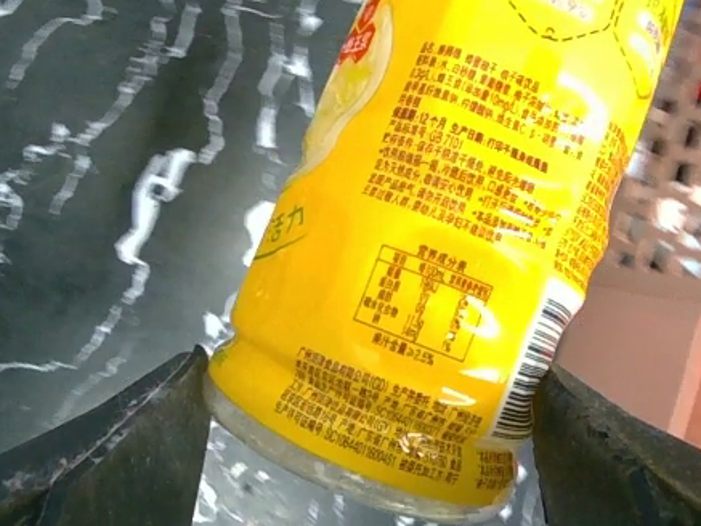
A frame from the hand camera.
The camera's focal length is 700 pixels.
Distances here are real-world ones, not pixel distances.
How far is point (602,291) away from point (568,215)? 25.2 cm
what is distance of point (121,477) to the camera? 8.2 cm
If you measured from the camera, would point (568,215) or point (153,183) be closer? point (568,215)
